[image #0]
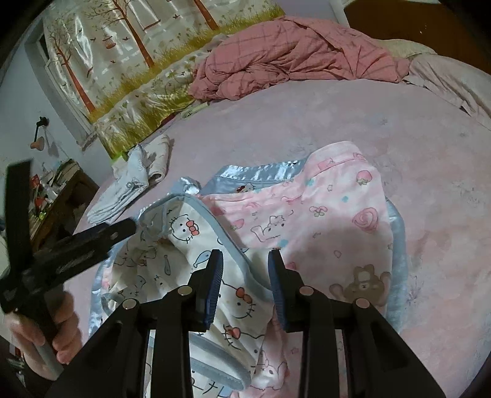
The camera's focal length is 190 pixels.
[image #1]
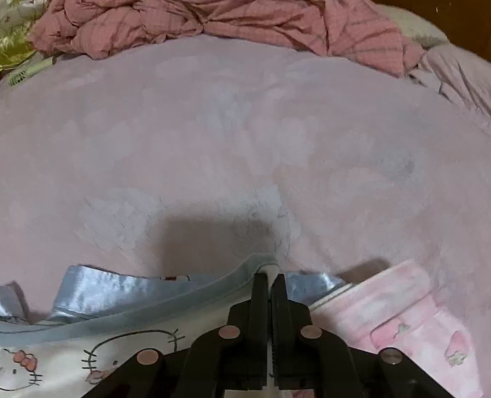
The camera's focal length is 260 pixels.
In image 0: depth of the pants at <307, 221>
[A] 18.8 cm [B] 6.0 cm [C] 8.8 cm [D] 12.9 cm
A
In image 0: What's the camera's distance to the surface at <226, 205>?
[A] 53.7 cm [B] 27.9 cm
B
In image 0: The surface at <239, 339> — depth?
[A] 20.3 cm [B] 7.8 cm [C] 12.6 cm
C
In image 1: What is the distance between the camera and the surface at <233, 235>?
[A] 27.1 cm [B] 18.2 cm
B
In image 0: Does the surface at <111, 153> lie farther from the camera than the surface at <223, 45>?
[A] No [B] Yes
B
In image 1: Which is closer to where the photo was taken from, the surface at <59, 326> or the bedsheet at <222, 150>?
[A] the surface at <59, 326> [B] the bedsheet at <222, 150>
A
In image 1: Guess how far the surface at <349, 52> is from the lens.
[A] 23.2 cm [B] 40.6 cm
B
